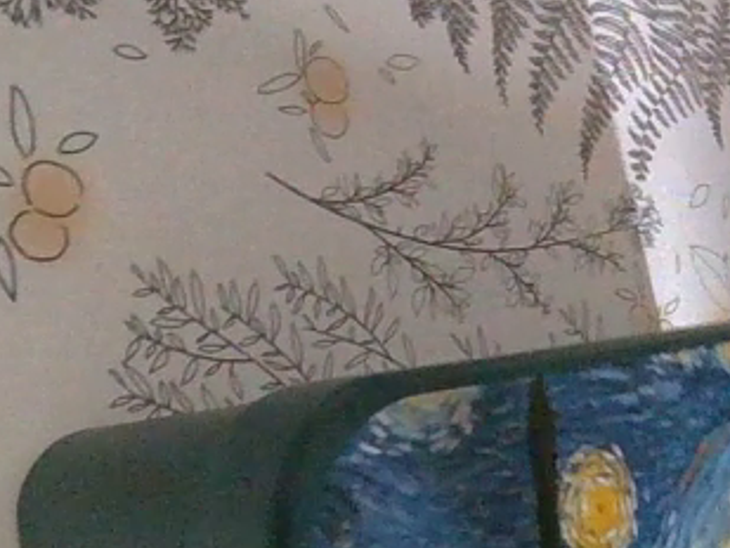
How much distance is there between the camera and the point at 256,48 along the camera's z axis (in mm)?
175

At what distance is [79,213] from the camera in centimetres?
14.7

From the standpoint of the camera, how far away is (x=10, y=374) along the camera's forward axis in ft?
0.446

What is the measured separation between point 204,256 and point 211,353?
0.055ft

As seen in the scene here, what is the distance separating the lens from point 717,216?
0.265m

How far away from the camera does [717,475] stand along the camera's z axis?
11.2 centimetres

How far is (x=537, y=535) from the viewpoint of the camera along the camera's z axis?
91 mm

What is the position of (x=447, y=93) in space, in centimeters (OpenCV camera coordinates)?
(1.8, -3.9, 20.5)

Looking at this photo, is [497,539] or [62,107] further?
[62,107]

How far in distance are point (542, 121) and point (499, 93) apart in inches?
0.59

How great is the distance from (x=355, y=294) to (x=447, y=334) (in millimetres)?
25

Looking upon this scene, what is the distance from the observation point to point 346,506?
77mm

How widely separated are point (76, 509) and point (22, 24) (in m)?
0.078

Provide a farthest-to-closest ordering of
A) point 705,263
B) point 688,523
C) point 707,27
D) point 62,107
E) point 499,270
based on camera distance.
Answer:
point 707,27
point 705,263
point 499,270
point 62,107
point 688,523

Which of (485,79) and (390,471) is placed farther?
(485,79)

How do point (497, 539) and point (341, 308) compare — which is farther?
point (341, 308)

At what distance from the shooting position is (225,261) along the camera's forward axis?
0.533 feet

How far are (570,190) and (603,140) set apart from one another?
2.1 centimetres

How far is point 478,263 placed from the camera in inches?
7.92

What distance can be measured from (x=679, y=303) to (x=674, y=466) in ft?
0.489

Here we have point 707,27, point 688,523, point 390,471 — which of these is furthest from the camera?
point 707,27

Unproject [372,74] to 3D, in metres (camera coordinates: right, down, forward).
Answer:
(0.001, -0.041, 0.192)

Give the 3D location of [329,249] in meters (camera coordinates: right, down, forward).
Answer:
(-0.007, -0.005, 0.177)
